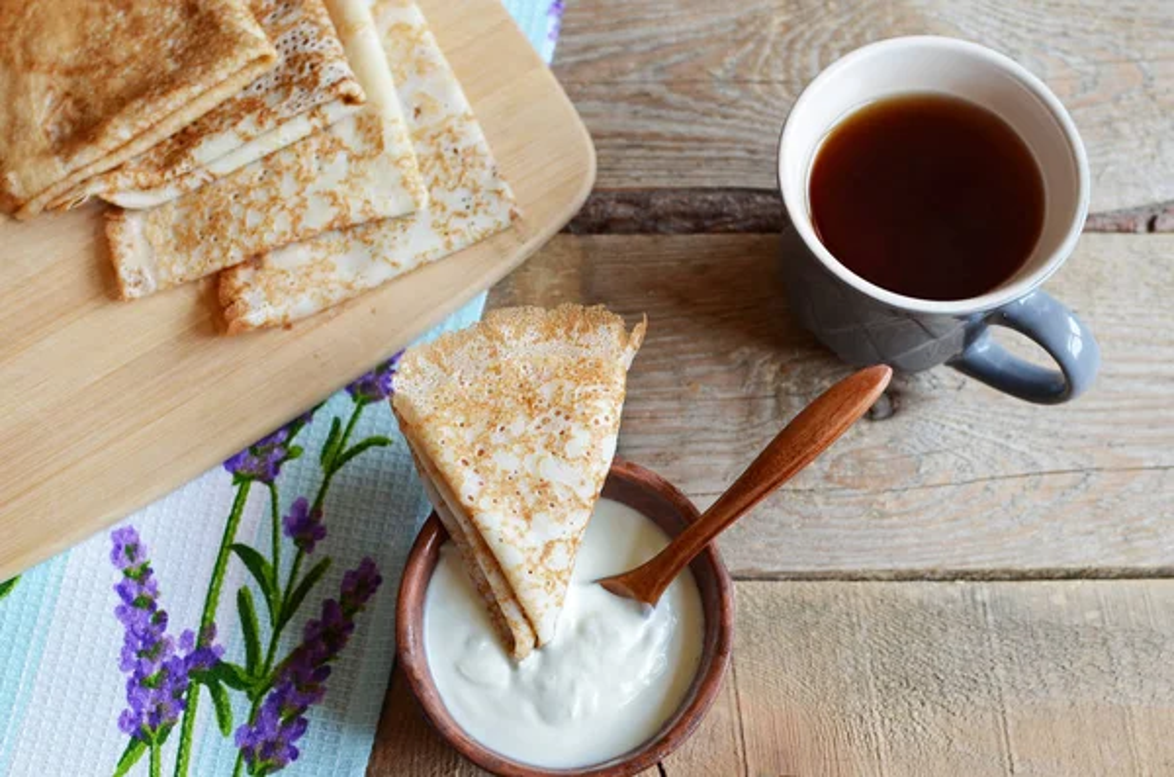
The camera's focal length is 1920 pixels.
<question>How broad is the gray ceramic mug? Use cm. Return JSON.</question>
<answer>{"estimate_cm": 9.4}</answer>
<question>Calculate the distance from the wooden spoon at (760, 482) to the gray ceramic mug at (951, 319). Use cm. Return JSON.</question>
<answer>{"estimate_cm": 7.5}</answer>
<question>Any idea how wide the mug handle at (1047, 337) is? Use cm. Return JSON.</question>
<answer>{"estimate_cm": 3.2}</answer>
